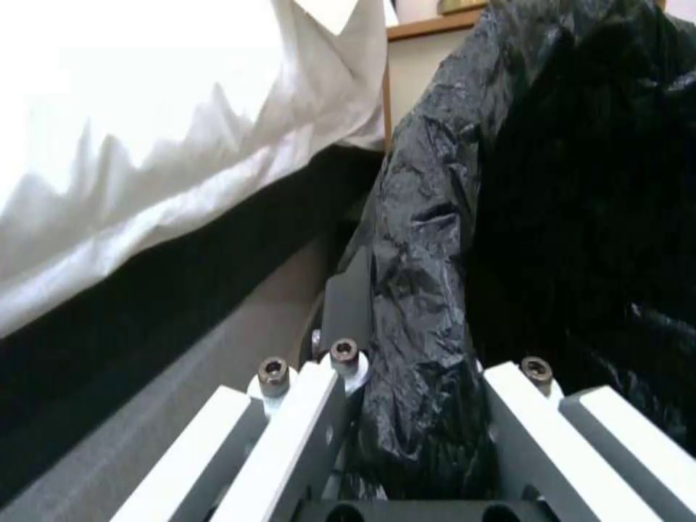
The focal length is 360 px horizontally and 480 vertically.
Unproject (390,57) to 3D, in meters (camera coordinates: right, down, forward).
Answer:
(0.070, -0.276, 0.629)

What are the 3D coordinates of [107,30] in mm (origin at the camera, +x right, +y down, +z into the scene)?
(-185, -133, 266)

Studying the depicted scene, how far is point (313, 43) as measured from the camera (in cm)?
47.2

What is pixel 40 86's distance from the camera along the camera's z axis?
22.8cm

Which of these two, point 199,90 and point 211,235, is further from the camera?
point 211,235

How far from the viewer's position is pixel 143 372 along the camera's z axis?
358 millimetres

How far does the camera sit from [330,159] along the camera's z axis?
2.014 ft

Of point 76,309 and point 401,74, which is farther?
point 401,74

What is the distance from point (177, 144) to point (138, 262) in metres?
0.091

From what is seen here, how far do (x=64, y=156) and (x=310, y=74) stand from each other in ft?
0.997

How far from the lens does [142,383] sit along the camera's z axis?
0.358 metres

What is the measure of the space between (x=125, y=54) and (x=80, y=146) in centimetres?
6.9

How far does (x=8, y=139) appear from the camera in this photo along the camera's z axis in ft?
0.701

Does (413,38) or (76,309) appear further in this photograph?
(413,38)

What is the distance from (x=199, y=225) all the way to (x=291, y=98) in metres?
0.169

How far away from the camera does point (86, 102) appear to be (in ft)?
0.819

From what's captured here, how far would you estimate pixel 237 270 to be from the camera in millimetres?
460
